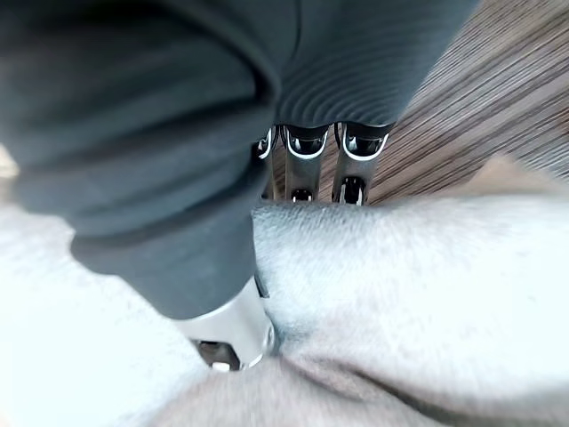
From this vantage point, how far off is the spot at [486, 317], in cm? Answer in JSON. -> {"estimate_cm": 8.6}
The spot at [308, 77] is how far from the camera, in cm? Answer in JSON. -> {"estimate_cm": 6.7}
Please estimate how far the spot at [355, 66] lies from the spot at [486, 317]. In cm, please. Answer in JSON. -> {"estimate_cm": 8.7}
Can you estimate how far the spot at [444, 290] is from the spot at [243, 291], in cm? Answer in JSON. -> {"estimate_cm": 6.5}
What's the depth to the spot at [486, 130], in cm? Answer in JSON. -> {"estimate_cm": 29.0}
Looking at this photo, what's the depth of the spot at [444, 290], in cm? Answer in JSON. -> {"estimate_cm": 8.8}
